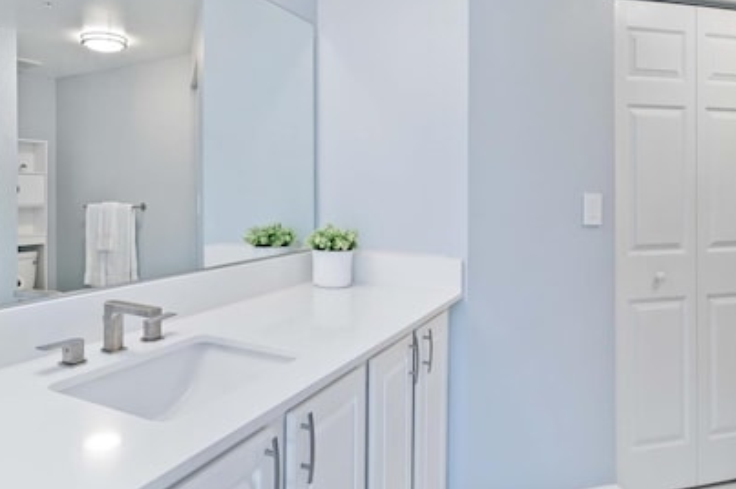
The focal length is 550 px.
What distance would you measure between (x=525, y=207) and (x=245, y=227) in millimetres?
1006

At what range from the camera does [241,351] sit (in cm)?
129

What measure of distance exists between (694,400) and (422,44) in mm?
1856

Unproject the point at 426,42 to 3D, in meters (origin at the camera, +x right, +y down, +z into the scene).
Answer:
(0.21, -0.74, 1.98)

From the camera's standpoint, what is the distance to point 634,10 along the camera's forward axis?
224 cm

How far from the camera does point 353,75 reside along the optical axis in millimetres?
2103

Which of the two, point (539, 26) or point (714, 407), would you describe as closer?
point (539, 26)

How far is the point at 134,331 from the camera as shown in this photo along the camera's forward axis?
51.5 inches

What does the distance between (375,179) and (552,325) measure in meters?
0.85

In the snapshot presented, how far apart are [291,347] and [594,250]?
1399 mm

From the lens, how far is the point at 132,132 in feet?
4.47

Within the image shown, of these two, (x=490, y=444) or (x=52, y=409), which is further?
(x=490, y=444)

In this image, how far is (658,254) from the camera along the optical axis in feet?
7.74

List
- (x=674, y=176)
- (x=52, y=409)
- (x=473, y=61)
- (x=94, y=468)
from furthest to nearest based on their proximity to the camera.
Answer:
(x=674, y=176) > (x=473, y=61) > (x=52, y=409) > (x=94, y=468)

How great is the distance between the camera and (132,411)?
114 centimetres

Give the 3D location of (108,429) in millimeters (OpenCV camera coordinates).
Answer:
(-386, 273, 792)

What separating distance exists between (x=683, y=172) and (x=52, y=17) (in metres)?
2.35

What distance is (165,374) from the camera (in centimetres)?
123

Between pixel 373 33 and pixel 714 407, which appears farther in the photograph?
pixel 714 407

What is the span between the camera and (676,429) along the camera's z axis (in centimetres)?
246

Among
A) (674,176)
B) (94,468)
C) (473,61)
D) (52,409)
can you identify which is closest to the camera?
(94,468)

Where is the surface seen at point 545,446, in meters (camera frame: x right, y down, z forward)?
(0.64, 0.73, 2.15)

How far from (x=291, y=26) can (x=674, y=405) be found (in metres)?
2.19
